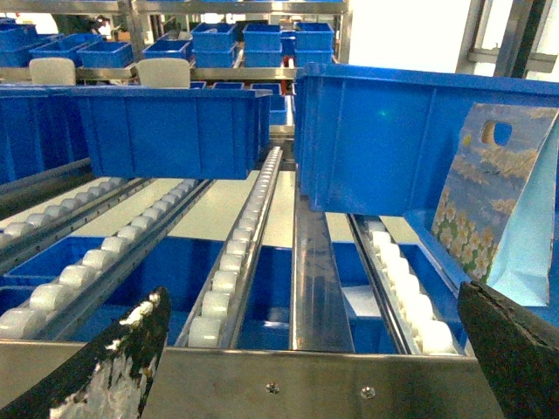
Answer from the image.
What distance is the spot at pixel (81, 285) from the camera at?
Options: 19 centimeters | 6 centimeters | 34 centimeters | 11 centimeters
34 centimeters
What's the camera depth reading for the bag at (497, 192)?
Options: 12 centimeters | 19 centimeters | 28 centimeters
28 centimeters
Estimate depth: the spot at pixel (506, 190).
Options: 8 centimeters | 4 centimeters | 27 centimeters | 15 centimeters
27 centimeters
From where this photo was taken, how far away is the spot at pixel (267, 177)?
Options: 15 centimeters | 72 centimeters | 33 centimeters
72 centimeters
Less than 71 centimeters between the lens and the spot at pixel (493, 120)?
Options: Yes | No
Yes
